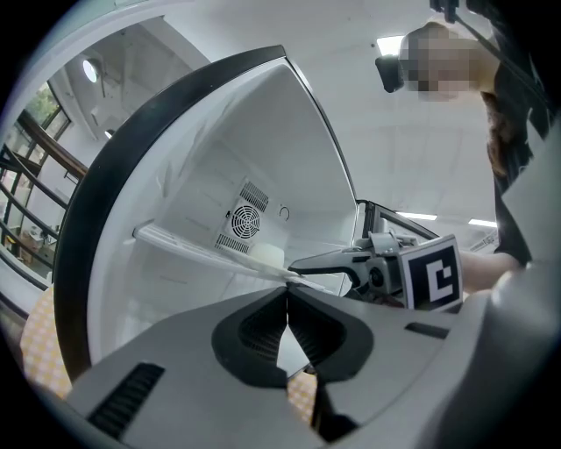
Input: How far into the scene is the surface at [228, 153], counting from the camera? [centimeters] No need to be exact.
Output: 27cm
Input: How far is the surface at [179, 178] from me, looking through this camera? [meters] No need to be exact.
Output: 0.20m
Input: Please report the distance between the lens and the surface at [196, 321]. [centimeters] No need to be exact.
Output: 5cm
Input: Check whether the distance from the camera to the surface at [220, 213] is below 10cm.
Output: no
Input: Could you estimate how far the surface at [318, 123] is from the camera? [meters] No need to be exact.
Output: 0.17m
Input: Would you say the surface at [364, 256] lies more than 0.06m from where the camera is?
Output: yes
